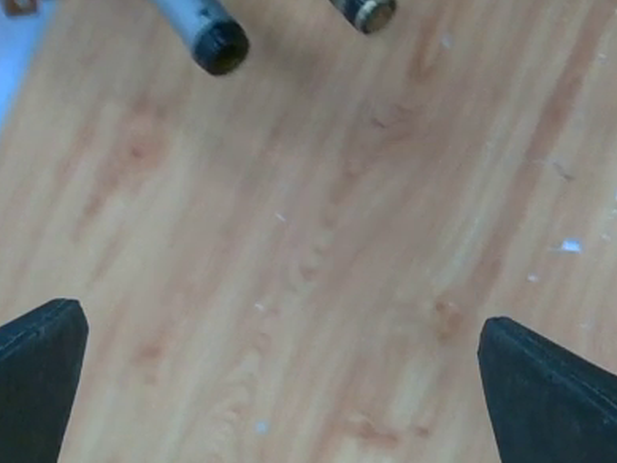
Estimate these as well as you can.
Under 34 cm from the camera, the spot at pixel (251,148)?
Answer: no
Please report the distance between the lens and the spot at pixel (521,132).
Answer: Somewhere near 43.9 cm.
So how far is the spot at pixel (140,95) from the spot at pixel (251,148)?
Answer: Somewhere around 11.6 cm.
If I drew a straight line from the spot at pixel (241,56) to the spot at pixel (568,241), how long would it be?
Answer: 22.4 cm
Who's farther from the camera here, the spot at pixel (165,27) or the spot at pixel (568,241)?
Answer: The spot at pixel (165,27) is deeper.
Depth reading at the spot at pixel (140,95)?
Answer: Depth: 55.4 cm.
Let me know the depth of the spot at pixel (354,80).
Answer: Looks like 48.8 cm.
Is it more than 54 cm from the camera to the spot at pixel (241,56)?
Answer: no
